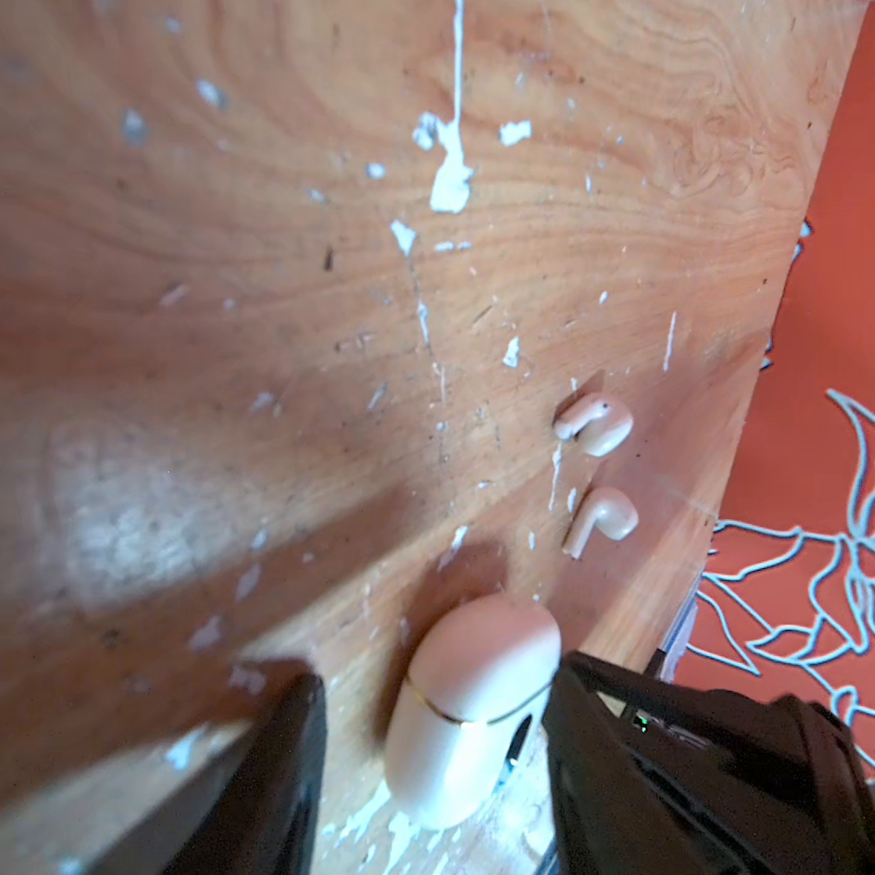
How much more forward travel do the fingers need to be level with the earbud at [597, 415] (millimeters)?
77 mm from the fingertips.

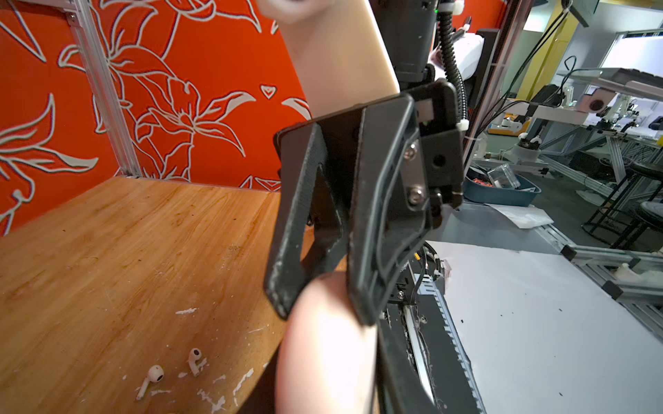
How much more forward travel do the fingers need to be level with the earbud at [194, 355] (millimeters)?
123 mm from the fingertips.

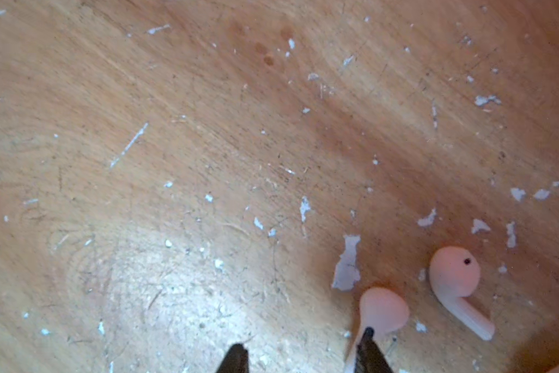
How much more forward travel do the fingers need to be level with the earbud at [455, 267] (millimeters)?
31 mm from the fingertips.

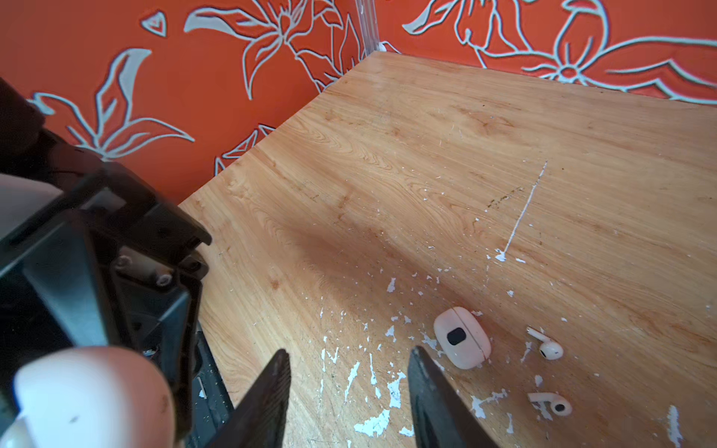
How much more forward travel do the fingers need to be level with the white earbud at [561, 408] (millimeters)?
71 mm from the fingertips.

